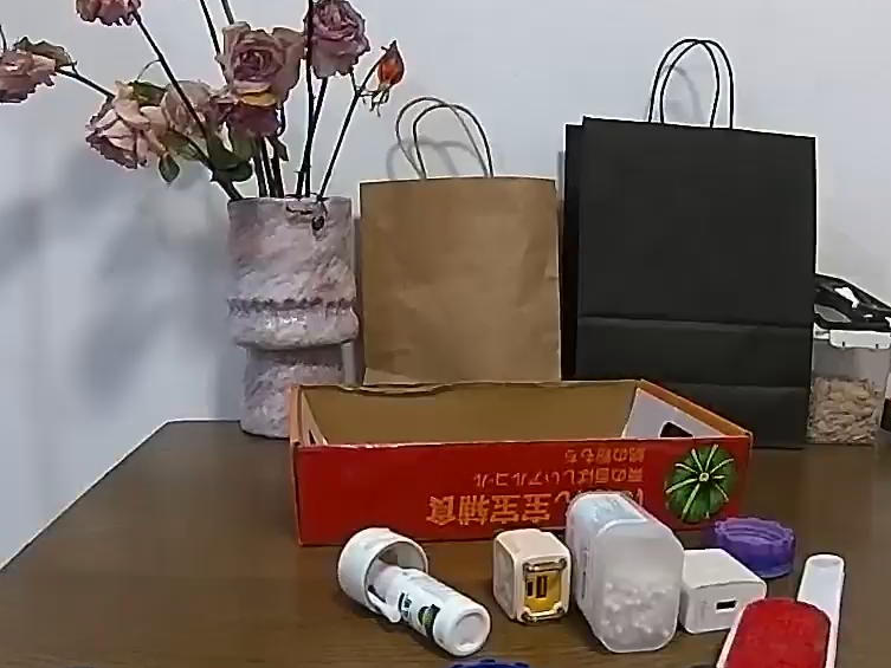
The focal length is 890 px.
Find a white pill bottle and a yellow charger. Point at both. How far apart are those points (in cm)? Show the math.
White pill bottle: at (413, 597), depth ≈ 45.6 cm
Yellow charger: at (531, 576), depth ≈ 47.0 cm
Gap in the image plane ≈ 6.5 cm
Depth gap = 47.0 − 45.6 = 1.4 cm
Total distance = √(gap in the image plane² + depth gap²) = √(6.5² + 1.4²) = 6.6 cm
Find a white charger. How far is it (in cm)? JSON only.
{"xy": [718, 591], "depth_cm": 45.5}
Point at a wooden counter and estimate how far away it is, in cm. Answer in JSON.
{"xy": [186, 639], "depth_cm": 46.0}
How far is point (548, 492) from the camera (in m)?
0.597
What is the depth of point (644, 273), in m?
0.834
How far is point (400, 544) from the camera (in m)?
0.489
